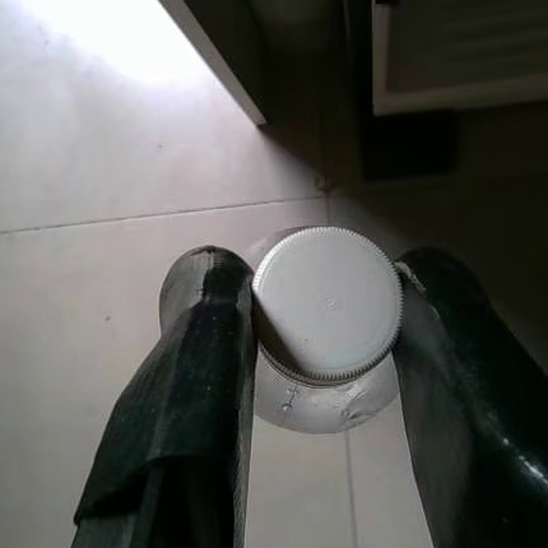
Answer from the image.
> How broad is the white cap?
(a) 26 millimeters
(b) 77 millimeters
(c) 44 millimeters
(d) 15 millimeters
a
